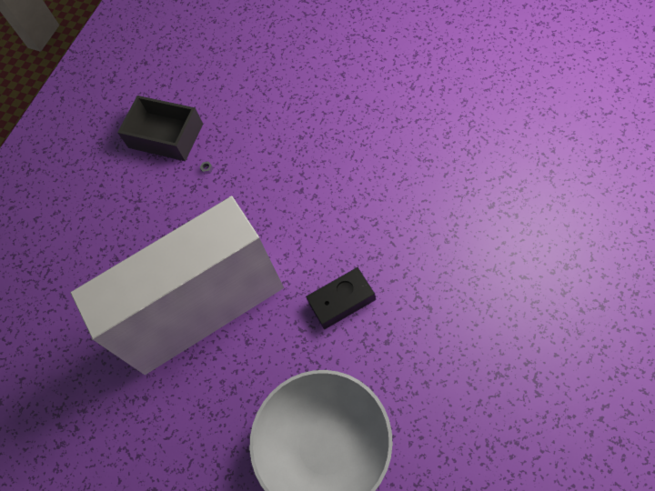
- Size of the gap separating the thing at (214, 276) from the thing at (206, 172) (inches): 4.8
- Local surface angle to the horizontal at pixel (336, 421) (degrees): 2
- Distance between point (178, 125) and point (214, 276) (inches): 11.1
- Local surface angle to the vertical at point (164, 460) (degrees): 90
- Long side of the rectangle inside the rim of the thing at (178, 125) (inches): 2.8
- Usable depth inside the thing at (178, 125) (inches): 1.2
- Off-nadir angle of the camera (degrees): 26
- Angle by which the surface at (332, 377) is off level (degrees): 70
